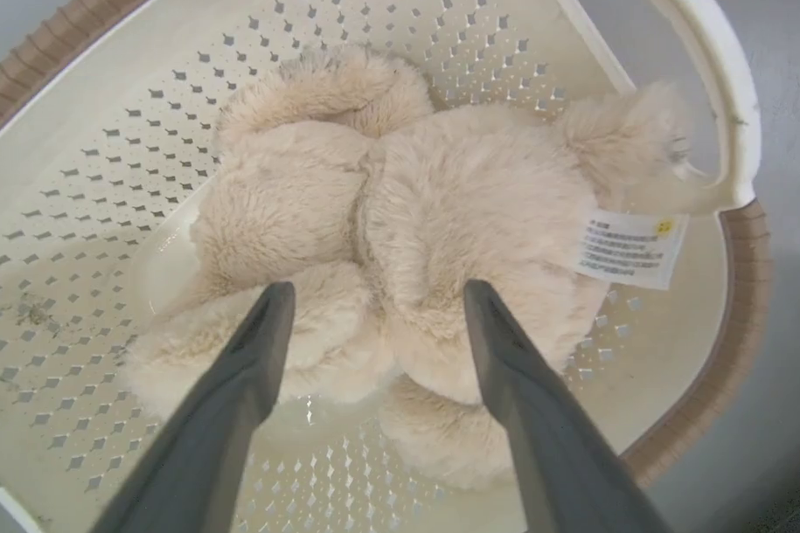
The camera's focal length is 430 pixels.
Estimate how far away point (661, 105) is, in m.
0.149
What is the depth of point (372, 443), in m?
0.251
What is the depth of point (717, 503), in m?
0.320
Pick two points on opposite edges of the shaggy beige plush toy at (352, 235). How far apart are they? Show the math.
Real size ≈ 17.8 cm
Edges: (203, 200), (604, 295)
Size in pixels = √((604 − 203)² + (295 − 200)²) = 412 px
